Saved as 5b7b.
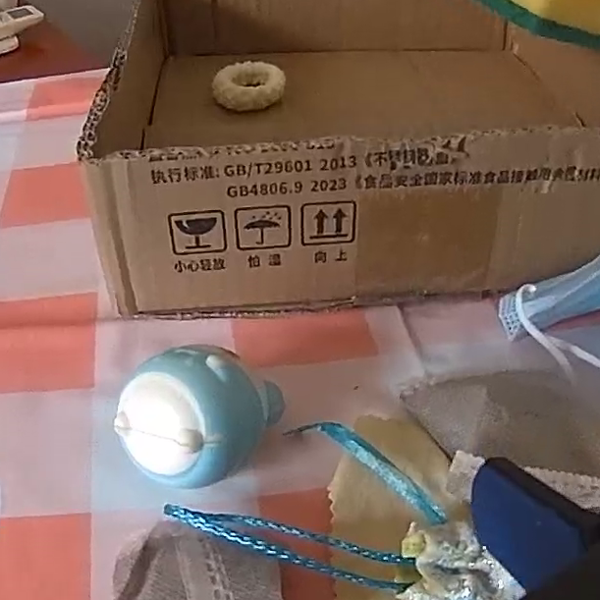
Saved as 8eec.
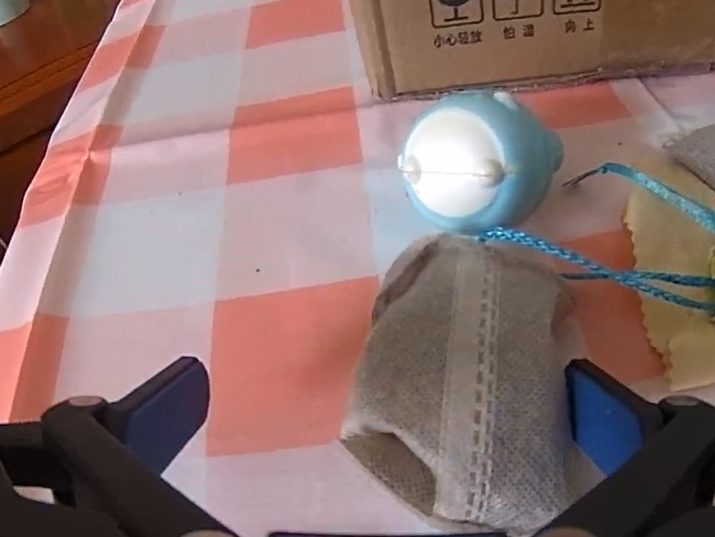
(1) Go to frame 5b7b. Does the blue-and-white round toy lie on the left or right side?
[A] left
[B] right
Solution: [A] left
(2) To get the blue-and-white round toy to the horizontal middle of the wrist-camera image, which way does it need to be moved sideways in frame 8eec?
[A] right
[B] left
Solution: [B] left
